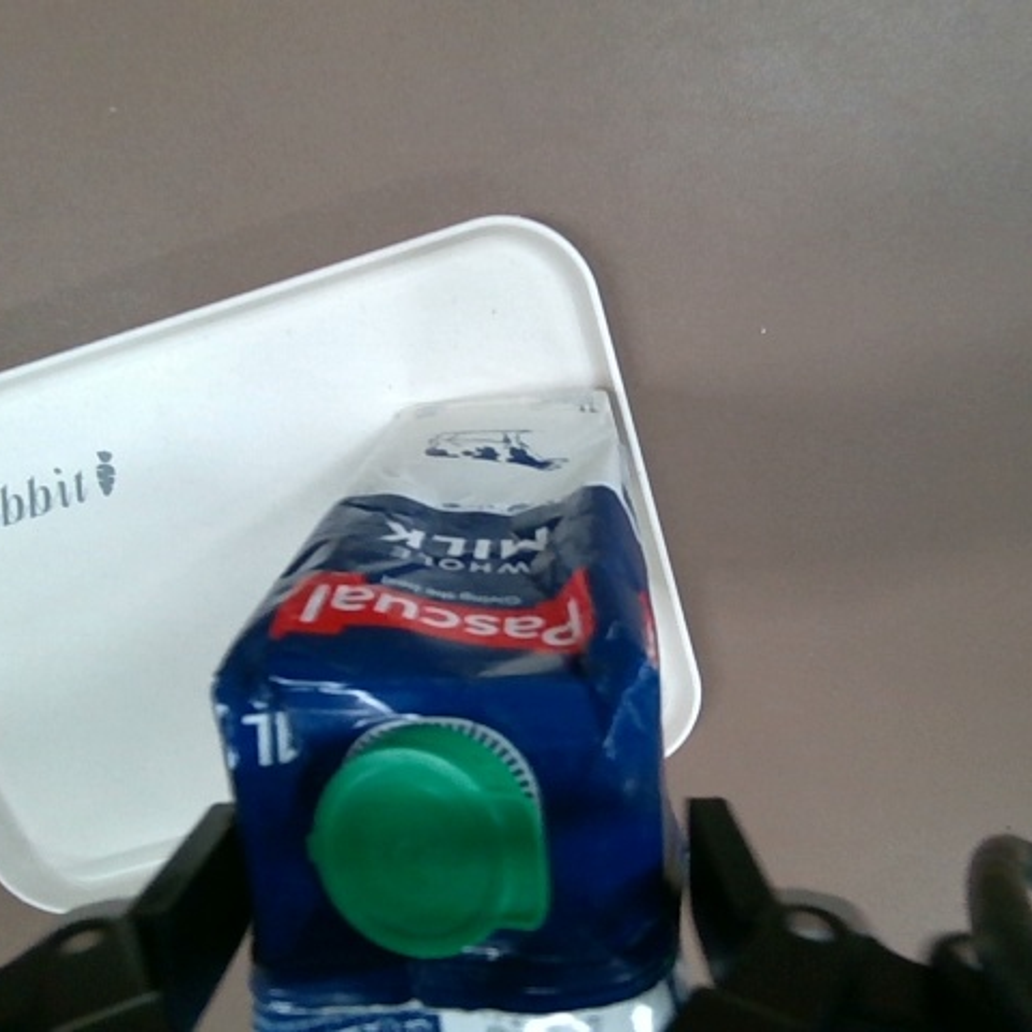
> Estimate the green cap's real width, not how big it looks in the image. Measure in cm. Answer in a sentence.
I'd say 3.5 centimeters.
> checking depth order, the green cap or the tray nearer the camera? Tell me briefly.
The green cap, by the look of it.
